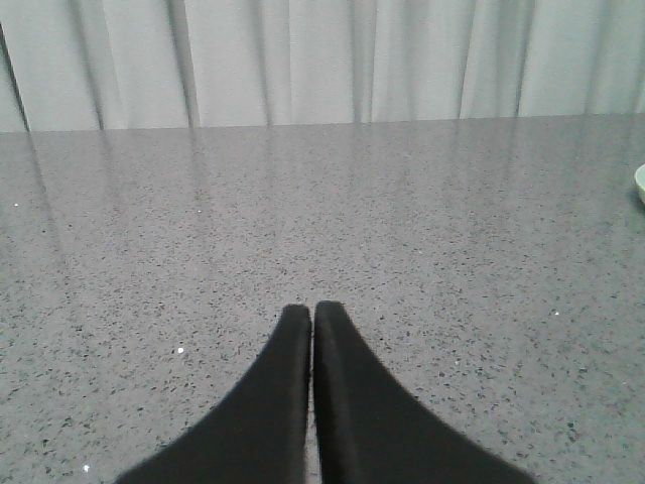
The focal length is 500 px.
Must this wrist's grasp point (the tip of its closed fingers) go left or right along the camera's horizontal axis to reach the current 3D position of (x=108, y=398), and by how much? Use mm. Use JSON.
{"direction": "left", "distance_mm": 97}

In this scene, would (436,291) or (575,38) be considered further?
(575,38)

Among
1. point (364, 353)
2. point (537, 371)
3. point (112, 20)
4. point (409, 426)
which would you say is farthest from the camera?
point (112, 20)

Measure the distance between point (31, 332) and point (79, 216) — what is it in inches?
6.93

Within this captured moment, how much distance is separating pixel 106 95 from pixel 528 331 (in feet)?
2.134

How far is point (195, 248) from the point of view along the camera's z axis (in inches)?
15.40

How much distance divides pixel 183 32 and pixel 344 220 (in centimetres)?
41.5

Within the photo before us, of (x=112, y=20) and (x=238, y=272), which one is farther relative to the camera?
(x=112, y=20)

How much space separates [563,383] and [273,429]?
23.0cm

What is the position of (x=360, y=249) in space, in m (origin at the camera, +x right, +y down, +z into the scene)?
(0.038, 0.023, 0.382)

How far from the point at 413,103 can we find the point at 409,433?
71.1 cm

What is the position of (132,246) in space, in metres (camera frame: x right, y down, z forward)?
(-0.139, 0.020, 0.389)

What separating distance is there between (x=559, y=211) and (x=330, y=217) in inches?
7.82

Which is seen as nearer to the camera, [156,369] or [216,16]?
[156,369]

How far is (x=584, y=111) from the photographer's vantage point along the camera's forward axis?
739mm

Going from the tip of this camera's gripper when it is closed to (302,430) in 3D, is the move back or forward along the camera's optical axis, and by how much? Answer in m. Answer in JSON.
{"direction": "back", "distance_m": 0.050}

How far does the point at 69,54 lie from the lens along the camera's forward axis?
68.6 centimetres

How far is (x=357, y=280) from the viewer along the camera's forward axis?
0.340 m

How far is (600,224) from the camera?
16.08 inches

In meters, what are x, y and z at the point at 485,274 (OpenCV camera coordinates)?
(0.120, 0.037, 0.343)

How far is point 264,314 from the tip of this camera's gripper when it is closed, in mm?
193

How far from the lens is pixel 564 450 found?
21.5 cm

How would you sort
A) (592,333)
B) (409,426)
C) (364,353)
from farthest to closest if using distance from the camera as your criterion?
(592,333), (364,353), (409,426)

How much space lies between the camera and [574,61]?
71.2cm

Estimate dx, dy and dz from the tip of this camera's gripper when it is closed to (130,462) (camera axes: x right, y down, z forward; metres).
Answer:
(-0.079, 0.076, 0.100)

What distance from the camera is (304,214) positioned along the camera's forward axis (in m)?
0.446

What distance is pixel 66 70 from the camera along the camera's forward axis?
69.3cm
